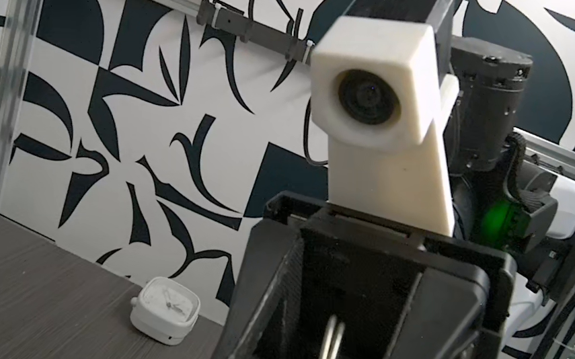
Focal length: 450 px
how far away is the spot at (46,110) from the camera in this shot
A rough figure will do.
~0.84 m.
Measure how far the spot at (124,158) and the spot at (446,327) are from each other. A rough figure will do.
~0.78 m.
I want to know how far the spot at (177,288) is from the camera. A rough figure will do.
~0.74 m.
